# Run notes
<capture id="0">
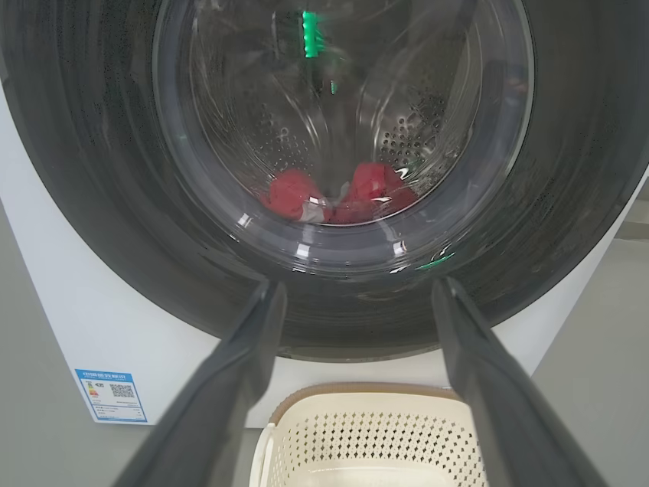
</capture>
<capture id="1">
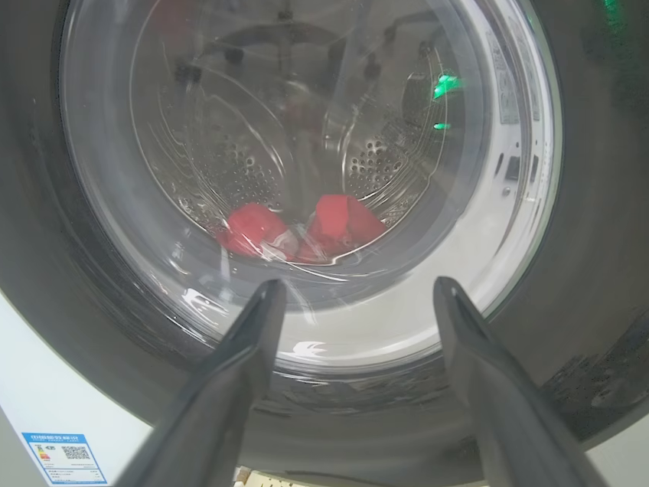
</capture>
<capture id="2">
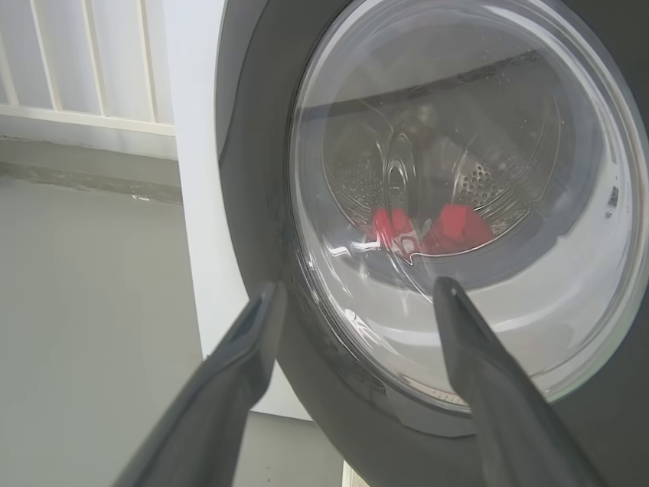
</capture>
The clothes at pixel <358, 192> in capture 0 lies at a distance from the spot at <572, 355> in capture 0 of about 26.4 inches.
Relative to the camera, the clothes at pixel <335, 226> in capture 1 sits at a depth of 16.1 inches.
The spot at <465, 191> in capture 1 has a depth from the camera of 13.0 inches.
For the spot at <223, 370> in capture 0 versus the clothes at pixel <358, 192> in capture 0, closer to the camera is the spot at <223, 370> in capture 0.
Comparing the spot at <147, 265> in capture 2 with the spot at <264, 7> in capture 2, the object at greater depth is the spot at <147, 265> in capture 2.
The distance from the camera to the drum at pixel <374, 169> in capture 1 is 14.6 inches.
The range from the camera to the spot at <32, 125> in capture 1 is 10.7 inches.
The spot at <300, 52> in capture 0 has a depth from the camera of 14.0 inches.
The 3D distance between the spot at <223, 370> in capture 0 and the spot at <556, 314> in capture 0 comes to 18.4 inches.
